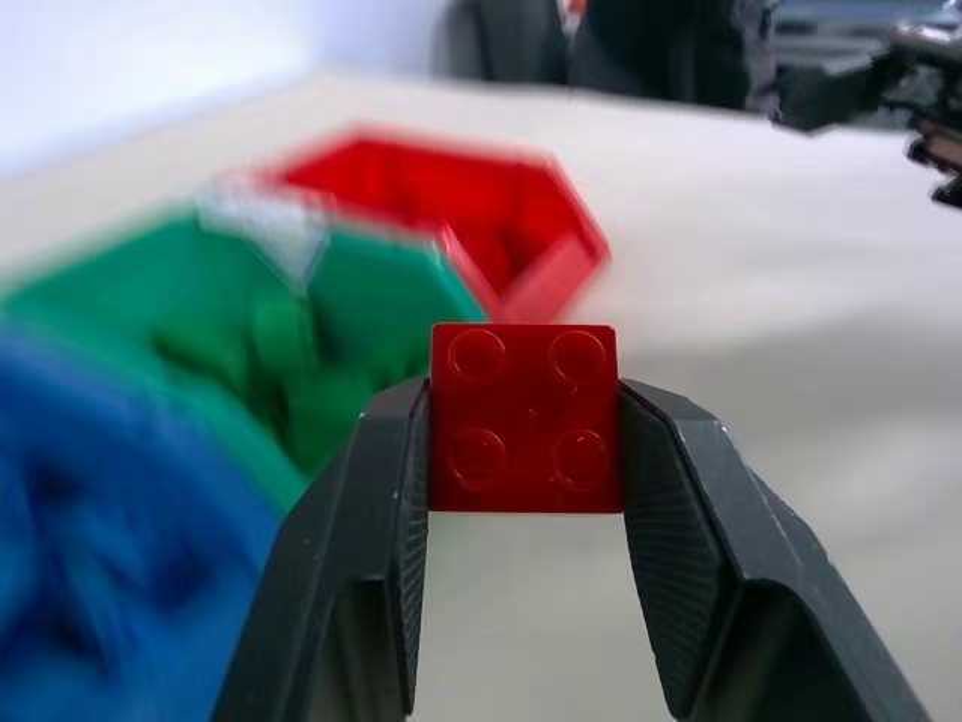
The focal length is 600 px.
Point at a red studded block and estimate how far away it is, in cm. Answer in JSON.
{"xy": [526, 420], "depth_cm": 9.8}
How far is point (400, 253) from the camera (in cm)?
24.2
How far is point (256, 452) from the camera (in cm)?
16.2
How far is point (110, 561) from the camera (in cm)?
18.7
